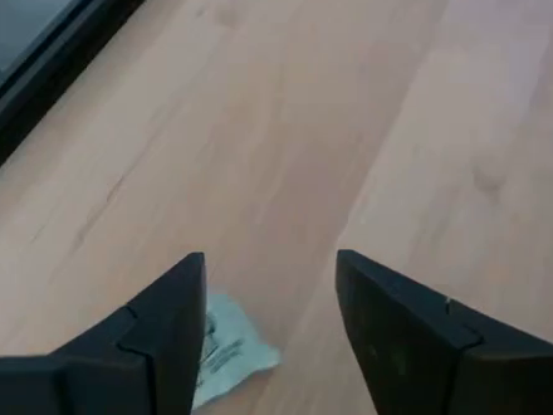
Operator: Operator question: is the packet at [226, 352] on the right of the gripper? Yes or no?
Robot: no
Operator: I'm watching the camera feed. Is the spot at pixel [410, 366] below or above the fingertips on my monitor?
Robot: below
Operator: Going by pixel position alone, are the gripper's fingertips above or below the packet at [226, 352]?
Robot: above
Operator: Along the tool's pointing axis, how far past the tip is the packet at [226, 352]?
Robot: 1.1 cm
